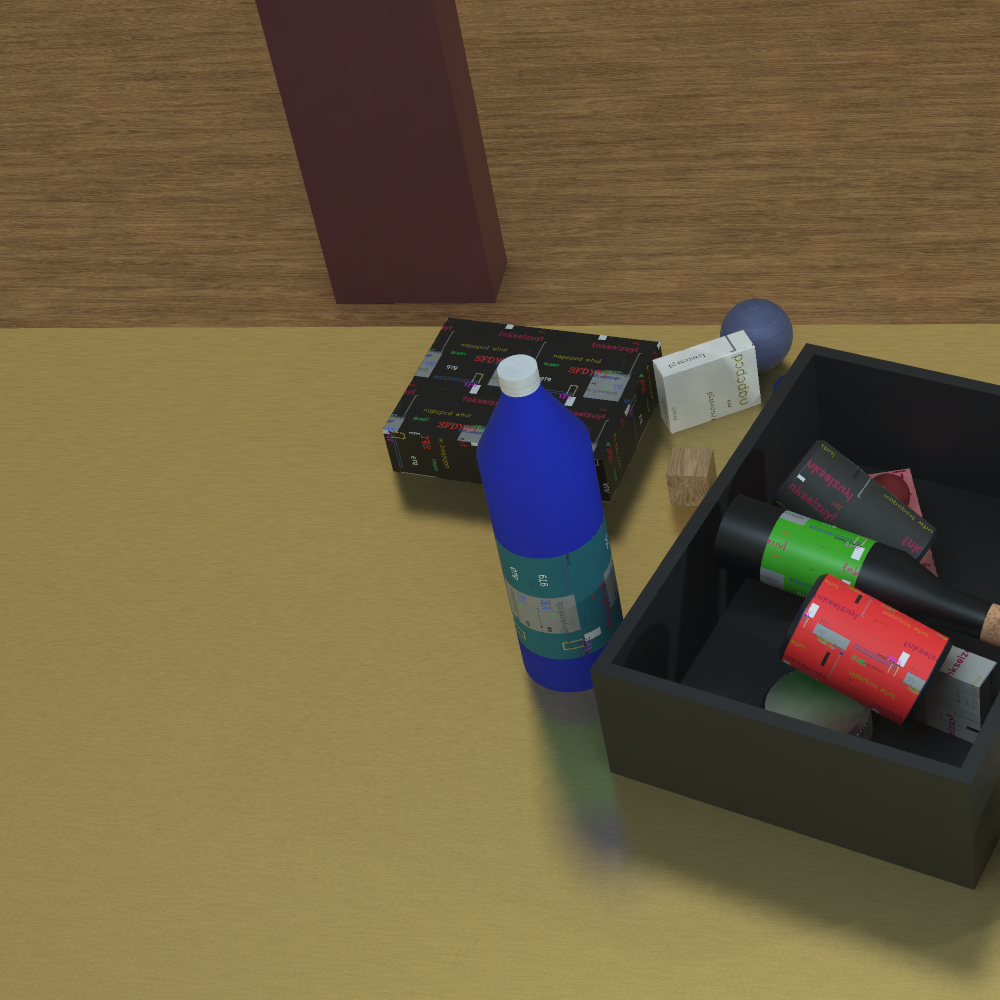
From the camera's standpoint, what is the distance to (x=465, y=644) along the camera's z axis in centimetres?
194.3

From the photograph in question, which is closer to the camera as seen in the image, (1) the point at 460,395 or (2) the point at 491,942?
(2) the point at 491,942

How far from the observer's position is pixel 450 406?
2089 mm

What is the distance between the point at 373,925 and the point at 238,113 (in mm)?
2684

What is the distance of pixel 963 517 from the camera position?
1.952 meters

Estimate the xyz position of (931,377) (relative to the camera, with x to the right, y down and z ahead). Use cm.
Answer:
(35.7, -10.1, 191.1)

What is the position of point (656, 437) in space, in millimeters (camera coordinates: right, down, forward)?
(142, -57, 2093)

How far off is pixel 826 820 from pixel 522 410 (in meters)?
0.379

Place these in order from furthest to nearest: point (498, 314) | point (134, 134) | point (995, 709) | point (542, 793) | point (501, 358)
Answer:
point (134, 134), point (498, 314), point (501, 358), point (542, 793), point (995, 709)

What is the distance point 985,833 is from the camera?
1.669 m

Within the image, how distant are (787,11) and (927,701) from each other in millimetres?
2594

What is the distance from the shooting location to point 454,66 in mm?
3409

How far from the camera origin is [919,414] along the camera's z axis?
1.942 meters

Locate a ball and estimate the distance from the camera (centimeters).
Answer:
(761, 329), 208.9 centimeters

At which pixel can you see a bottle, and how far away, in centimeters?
[848,558], 176.5 centimeters

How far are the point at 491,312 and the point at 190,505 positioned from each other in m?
1.579

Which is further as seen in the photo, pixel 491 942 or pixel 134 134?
pixel 134 134

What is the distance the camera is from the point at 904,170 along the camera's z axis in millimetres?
3749

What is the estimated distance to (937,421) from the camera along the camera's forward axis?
1.937 metres
